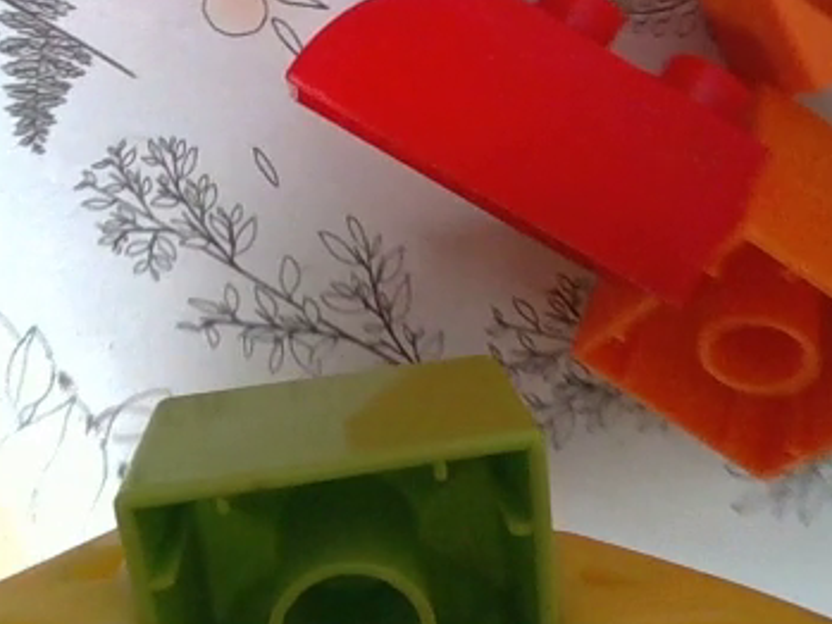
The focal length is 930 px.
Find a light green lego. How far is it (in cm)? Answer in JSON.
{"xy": [337, 537], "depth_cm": 7.5}
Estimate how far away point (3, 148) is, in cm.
12.3
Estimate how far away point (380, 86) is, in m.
0.09
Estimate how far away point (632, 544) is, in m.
0.13
